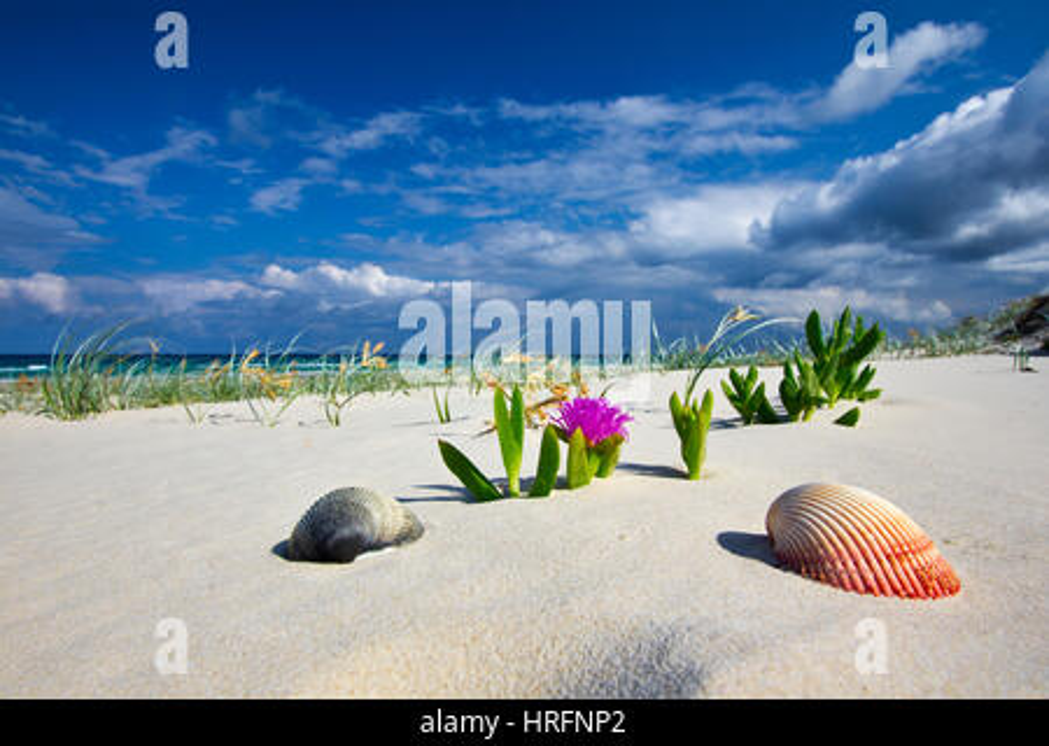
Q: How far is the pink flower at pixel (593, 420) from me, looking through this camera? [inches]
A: 14.4 in
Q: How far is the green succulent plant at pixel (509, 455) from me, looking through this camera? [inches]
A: 13.8 in
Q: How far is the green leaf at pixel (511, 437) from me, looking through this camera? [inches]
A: 13.7 in
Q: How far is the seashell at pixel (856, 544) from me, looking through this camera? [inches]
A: 9.9 in
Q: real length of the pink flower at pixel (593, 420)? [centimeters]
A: 4.2 cm
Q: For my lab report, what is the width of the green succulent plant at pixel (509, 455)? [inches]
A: 2.2 in
